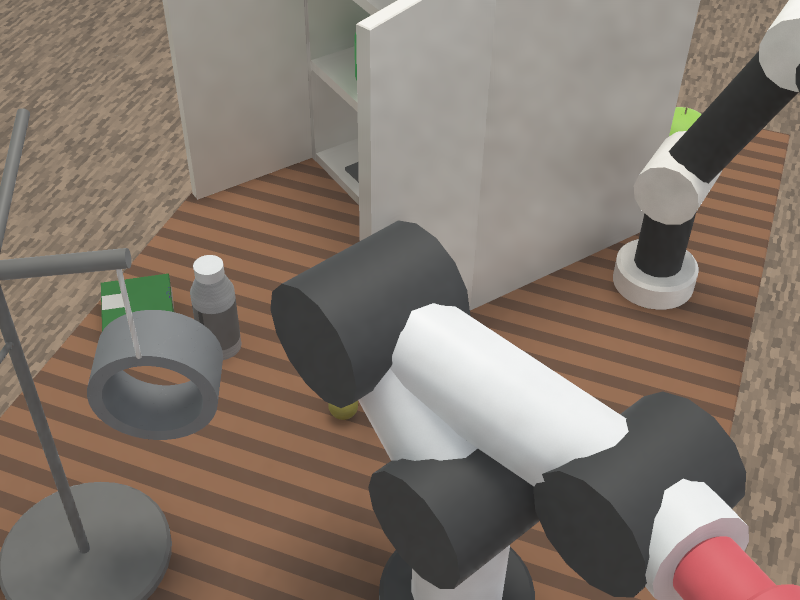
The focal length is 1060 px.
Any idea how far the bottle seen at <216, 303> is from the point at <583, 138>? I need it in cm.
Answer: 42.0 cm
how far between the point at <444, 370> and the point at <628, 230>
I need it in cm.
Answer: 60.5 cm
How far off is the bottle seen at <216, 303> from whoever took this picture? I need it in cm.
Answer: 107.2 cm
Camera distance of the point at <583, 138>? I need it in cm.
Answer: 111.3 cm
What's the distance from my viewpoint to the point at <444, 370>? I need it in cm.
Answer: 73.6 cm
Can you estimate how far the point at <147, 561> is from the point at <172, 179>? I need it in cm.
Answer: 185.2 cm
